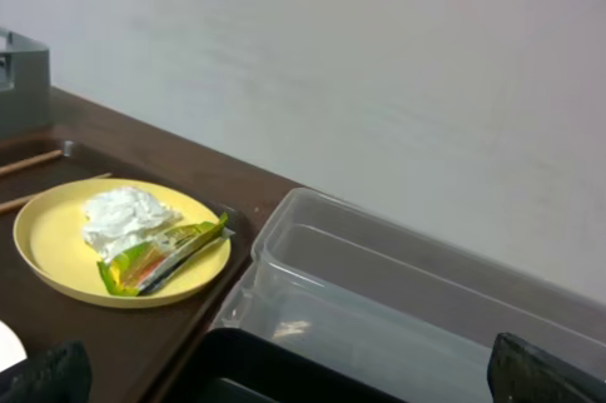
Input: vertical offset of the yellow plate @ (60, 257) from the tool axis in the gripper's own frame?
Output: 9.5cm down
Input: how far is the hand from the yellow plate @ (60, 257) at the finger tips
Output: ~30.6cm
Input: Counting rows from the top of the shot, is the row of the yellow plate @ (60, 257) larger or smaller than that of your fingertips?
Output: smaller
